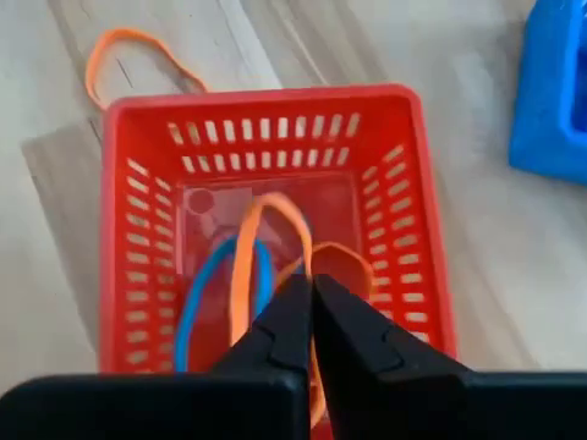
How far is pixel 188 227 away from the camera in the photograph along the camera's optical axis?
18.2 centimetres

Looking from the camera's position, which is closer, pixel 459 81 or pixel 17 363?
pixel 17 363

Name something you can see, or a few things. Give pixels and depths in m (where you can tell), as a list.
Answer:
- orange band (270, 232)
- red basket (417, 245): 0.144 m

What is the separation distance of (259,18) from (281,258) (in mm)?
130

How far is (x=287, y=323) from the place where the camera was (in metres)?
0.074

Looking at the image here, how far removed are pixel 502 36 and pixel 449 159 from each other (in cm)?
8.0

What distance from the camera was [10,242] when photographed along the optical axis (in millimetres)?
181

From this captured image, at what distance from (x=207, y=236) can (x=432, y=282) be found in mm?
100

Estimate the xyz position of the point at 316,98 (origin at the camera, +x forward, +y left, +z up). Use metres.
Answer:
(0.140, -0.008, 0.043)

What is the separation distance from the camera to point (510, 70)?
0.704 ft

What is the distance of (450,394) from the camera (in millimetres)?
39

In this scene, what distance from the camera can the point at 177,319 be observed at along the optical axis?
17.5cm

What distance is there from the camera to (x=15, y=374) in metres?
0.170

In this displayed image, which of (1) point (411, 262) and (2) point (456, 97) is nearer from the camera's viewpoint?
(1) point (411, 262)

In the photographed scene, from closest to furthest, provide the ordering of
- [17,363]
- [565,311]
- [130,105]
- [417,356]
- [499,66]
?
[417,356] < [130,105] < [17,363] < [565,311] < [499,66]

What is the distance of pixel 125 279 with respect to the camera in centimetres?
13.3

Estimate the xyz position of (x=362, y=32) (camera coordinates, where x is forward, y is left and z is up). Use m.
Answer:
(0.214, -0.037, 0.101)

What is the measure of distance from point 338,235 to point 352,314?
0.108m
